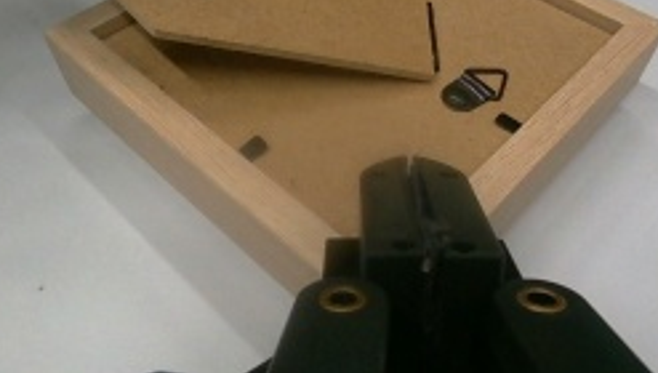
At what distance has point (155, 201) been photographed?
6.24 inches

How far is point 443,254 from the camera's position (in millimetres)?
73

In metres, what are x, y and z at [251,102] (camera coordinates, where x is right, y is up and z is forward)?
(-0.019, 0.021, 0.143)

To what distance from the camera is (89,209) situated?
15.7 centimetres

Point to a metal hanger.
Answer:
(472, 89)

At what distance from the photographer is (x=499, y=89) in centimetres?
14.3

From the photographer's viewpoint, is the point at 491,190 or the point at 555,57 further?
the point at 555,57

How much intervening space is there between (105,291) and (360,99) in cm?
7.8

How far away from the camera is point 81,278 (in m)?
0.144

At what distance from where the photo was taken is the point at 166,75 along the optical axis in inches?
5.88

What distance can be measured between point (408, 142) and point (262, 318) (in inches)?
2.11

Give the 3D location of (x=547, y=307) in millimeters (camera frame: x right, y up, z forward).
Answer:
(26, -15, 69)

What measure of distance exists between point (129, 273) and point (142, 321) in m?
0.014

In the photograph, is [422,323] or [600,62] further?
[600,62]

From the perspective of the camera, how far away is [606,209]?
154mm

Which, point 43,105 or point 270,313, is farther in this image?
point 43,105

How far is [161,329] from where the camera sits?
136 mm
